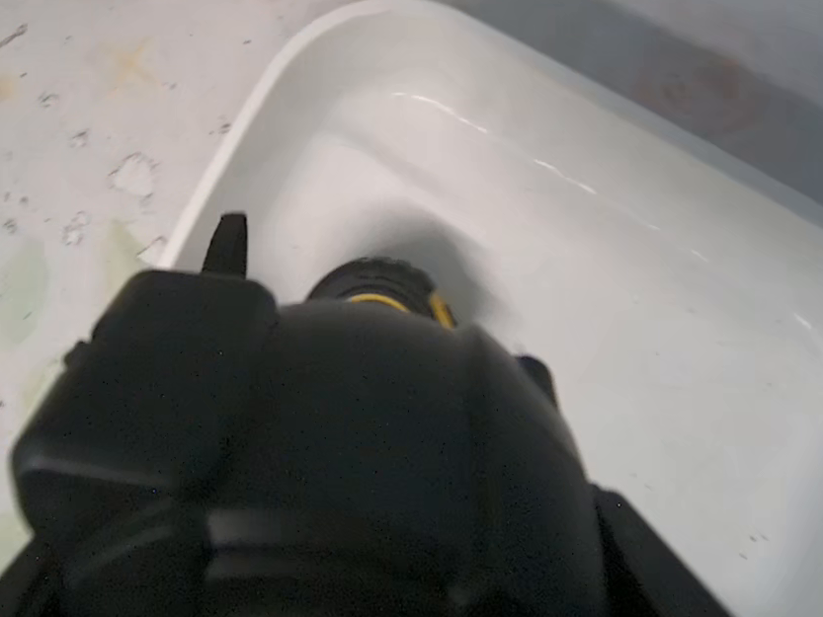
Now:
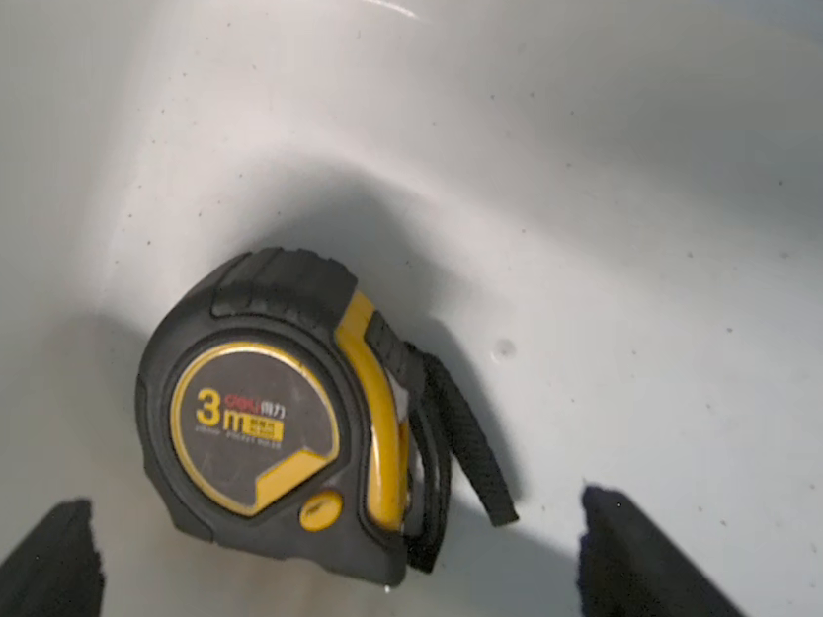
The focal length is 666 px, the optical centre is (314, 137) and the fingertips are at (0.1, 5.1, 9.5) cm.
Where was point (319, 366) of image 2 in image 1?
[421, 318]
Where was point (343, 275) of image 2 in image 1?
[429, 277]
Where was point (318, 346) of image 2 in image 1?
[422, 306]
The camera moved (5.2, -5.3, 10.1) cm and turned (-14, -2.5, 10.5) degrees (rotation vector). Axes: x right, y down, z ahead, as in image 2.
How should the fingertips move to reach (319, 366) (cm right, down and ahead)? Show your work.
Match in image 1: (421, 318)
Lens distortion: small
Corrected for the turn = (421, 318) rotated by (14, 2.5, -10.5) degrees = (463, 128)
Parallax in y = 128 - 366 = -238 px
Pixels from centre = 128 - 137 = -9 px
Depth = (focal length * move down - pixels from centre * move ahead) / parallax = (666 * (-5.3) - (-9) * 10.1) / (-238) = (-3529.8 - (-90.9)) / (-238) = -3438.9 / (-238) = 14.4 cm
Right of the camera: about 0.1 cm
Down from the camera: about 4.7 cm
Offset = (right, down, depth) - fingertips = (0.1, 4.7, 14.4) - (0.1, 5.1, 9.5) = (0.0, -0.4, 4.9) cm
Between the fingers? no
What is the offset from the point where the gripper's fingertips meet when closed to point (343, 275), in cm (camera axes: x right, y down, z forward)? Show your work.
Match in image 1: (429, 277)
Lens distortion: small
Corrected for the turn = (429, 277) rotated by (14, 2.5, -10.5) degrees = (466, 88)
Parallax in y = 88 - 275 = -187 px
Pixels from centre = 88 - 137 = -49 px
Depth = (focal length * move down - pixels from centre * move ahead) / parallax = (666 * (-5.3) - (-49) * 10.1) / (-187) = (-3529.8 - (-494.9)) / (-187) = -3034.9 / (-187) = 16.2 cm
Right of the camera: about 0.7 cm
Down from the camera: about 3.2 cm
Offset = (right, down, depth) - fingertips = (0.7, 3.2, 16.2) - (0.1, 5.1, 9.5) = (0.6, -1.9, 6.7) cm
Between the fingers? no
